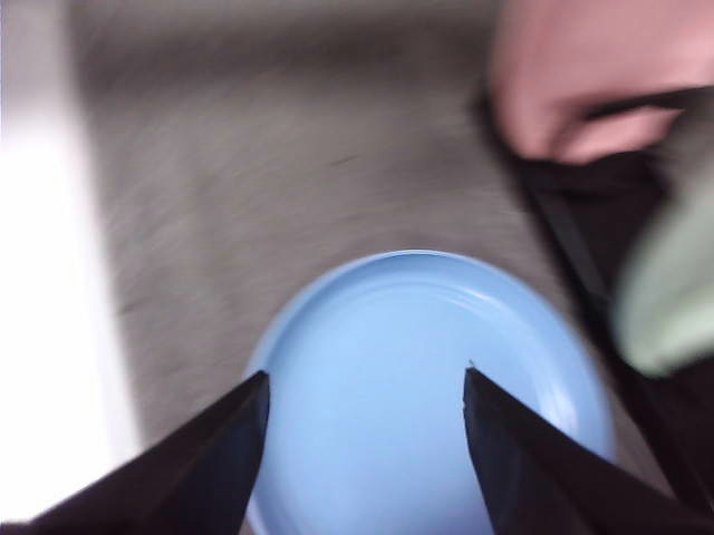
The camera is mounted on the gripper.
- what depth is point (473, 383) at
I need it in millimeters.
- 111 mm
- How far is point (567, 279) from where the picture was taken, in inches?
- 13 in
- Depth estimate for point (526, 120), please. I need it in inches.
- 12 in
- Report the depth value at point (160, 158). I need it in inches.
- 12 in
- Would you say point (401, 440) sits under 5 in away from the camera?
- Nope
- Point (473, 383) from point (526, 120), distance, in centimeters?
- 24 cm
